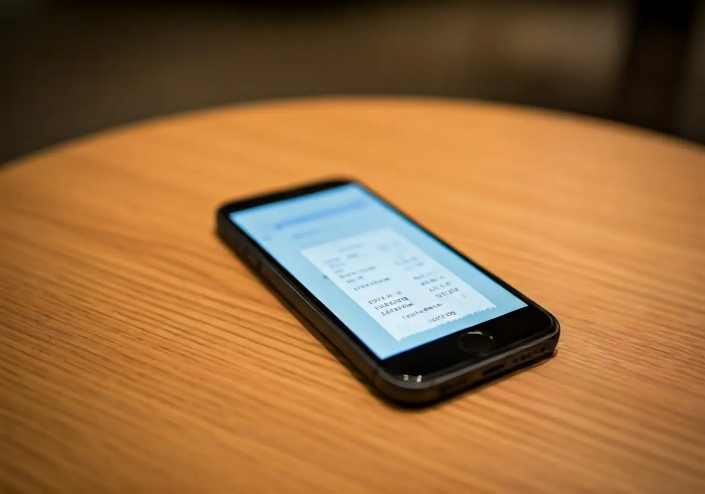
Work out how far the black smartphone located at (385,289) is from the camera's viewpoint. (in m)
around 0.392 meters
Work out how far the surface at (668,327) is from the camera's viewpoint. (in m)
around 0.390 meters
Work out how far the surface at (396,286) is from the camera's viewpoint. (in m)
around 0.394 meters
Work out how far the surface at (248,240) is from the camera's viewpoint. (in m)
around 0.420 meters
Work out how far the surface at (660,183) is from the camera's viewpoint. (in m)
around 0.489 meters
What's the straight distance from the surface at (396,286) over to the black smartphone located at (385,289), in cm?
around 0.4 centimeters
